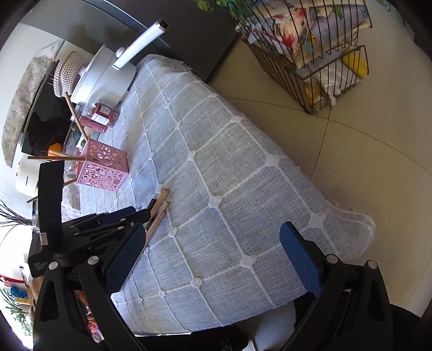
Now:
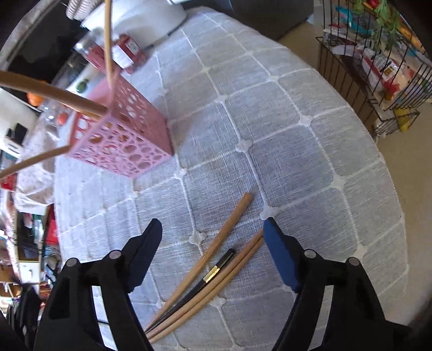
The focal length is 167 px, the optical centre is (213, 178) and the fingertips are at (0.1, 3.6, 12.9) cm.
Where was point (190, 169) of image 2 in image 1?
[133, 177]
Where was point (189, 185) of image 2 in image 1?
[133, 186]
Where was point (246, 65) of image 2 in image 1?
[158, 101]
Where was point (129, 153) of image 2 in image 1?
[104, 176]
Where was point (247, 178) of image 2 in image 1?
[153, 172]
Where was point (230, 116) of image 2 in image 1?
[148, 141]
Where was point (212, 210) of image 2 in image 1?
[141, 195]
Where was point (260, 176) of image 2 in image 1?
[157, 170]
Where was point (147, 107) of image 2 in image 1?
[111, 150]
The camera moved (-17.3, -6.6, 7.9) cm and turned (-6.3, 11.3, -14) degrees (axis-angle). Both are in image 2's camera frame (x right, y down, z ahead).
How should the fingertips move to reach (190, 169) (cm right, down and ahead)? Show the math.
Match in image 1: (133, 177)
Lens distortion: too large to triangulate
Depth ≈ 17.8 cm
Right of the camera = (x − centre x) × depth / focal length = (190 − 213) × 17.8 / 167 = -2.5 cm
Down from the camera = (y − centre y) × depth / focal length = (169 − 178) × 17.8 / 167 = -1.0 cm
Offset = (right, down, depth) − fingertips = (-2.5, -1.0, 17.8) − (0.1, 3.6, 12.9) = (-2.6, -4.6, 4.9) cm
Between the fingers? no
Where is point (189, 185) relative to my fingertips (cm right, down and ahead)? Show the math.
Match in image 1: (133, 186)
Lens distortion: too large to triangulate
Depth ≈ 17.4 cm
Right of the camera = (x − centre x) × depth / focal length = (189 − 213) × 17.4 / 167 = -2.5 cm
Down from the camera = (y − centre y) × depth / focal length = (185 − 178) × 17.4 / 167 = 0.7 cm
Offset = (right, down, depth) − fingertips = (-2.5, 0.7, 17.4) − (0.1, 3.6, 12.9) = (-2.6, -2.9, 4.5) cm
Between the fingers? no
